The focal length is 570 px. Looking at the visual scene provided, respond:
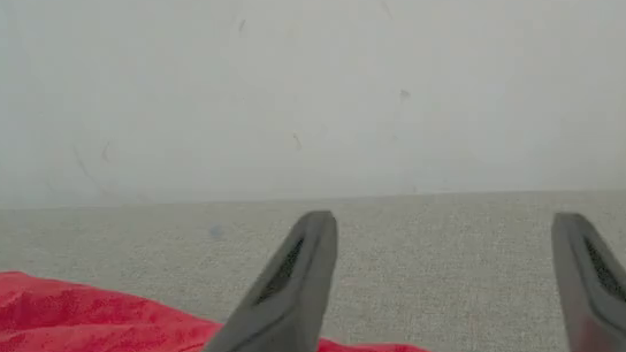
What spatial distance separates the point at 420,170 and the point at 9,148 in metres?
0.49

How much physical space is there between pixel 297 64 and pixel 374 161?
0.414 feet

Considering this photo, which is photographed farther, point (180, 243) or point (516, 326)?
point (180, 243)

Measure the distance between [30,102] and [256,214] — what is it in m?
0.36

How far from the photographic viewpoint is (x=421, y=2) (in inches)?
20.75

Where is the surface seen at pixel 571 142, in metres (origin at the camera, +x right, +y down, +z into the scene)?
(0.257, -0.036, 0.531)

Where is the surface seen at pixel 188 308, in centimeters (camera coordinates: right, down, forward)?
(-7.5, 8.3, 37.4)

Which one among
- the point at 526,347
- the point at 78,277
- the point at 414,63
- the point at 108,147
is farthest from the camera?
the point at 108,147

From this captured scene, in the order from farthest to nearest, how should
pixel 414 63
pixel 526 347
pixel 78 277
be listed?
pixel 414 63
pixel 78 277
pixel 526 347

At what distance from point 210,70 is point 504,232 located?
1.210 ft

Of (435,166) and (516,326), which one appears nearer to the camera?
(516,326)

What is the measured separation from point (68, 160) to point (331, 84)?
0.34m

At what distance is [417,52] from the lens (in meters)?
0.55

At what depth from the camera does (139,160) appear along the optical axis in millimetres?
712

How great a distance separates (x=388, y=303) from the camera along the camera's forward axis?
0.34 metres

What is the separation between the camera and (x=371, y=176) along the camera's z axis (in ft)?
2.04

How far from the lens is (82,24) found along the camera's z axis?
2.155 feet

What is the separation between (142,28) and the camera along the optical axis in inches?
25.04

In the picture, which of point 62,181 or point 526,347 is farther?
point 62,181

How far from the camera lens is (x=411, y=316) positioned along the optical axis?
323mm

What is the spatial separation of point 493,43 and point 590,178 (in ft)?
0.57

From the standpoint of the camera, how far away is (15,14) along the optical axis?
0.68 meters

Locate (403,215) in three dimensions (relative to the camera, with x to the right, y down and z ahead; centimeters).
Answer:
(7.3, 3.2, 45.6)
